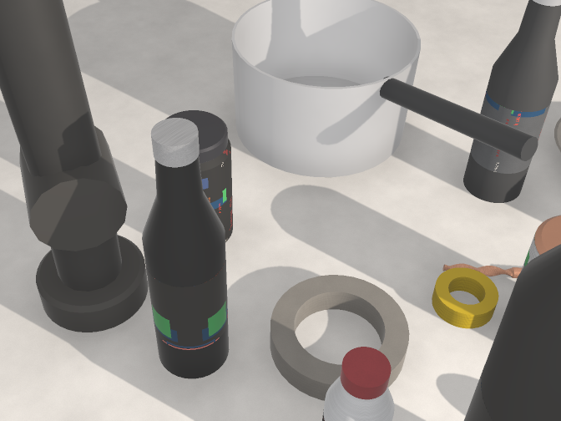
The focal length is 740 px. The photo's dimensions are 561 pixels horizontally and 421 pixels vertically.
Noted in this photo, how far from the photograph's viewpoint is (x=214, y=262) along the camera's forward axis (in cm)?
52.4

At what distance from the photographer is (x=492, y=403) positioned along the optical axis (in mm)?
407

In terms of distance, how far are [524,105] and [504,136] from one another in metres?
0.080

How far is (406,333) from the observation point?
0.615 meters

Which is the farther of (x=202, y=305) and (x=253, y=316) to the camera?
(x=253, y=316)

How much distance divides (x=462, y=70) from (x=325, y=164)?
0.285 metres

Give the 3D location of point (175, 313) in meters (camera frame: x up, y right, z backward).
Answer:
(-0.077, -0.078, -0.547)

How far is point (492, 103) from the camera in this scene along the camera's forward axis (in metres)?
0.707

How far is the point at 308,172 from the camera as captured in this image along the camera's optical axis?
790mm

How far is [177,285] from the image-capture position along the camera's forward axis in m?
0.524

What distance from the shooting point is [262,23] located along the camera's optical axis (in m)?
0.850

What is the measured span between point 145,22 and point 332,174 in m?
0.407

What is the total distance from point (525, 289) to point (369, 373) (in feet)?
0.402

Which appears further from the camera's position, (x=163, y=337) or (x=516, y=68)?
(x=516, y=68)

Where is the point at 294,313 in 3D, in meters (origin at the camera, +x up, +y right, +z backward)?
(-0.088, 0.012, -0.626)

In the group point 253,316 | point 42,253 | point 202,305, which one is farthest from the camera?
point 42,253

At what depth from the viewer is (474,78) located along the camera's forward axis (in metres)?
0.941
